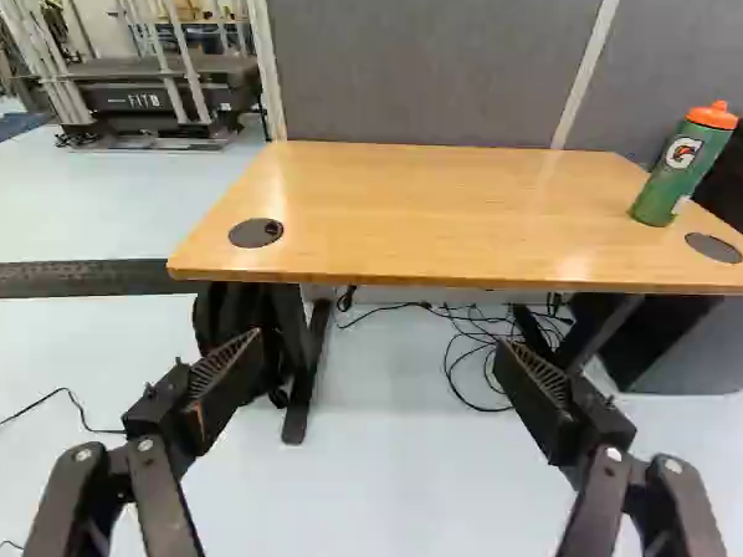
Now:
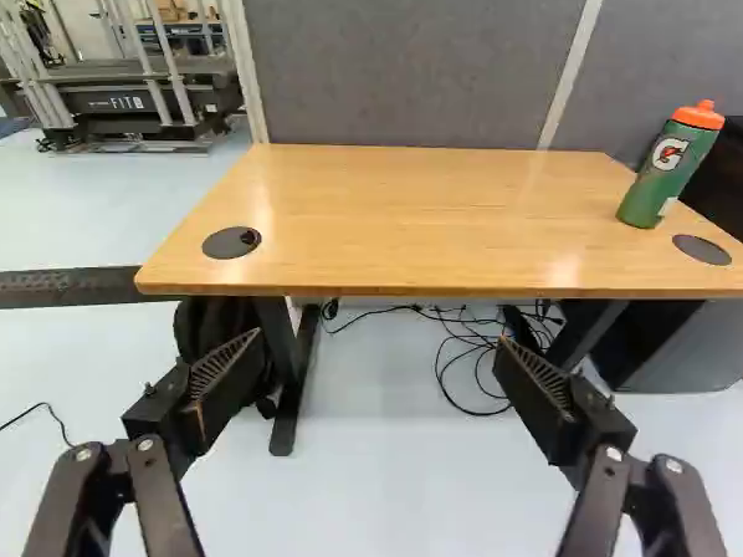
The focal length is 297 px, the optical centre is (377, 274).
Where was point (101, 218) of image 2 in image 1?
[118, 212]
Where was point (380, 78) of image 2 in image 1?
[397, 77]
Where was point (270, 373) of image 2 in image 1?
[282, 364]
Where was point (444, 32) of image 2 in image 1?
[461, 33]
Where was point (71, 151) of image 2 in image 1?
[88, 146]
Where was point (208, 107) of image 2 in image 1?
[222, 105]
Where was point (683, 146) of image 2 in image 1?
[697, 145]
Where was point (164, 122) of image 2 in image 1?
[180, 120]
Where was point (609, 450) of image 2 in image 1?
on the gripper
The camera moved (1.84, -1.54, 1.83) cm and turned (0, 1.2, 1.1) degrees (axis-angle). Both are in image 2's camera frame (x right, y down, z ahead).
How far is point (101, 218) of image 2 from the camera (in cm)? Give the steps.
In image 1: (118, 212)
Lens distortion: small
Without the rotation = (118, 212) rotated by (0, -1.2, -1.1) degrees = (106, 216)
Disparity in x = 106 − 101 = 5 px, too small to triangulate
Estimated depth ≈ 188.7 cm
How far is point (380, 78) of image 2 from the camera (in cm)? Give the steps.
In image 1: (397, 77)
Lens distortion: small
Without the rotation = (397, 77) rotated by (0, -1.2, -1.1) degrees = (387, 77)
Disparity in x = 387 − 380 = 7 px, too small to triangulate
Estimated depth ≈ 77.4 cm
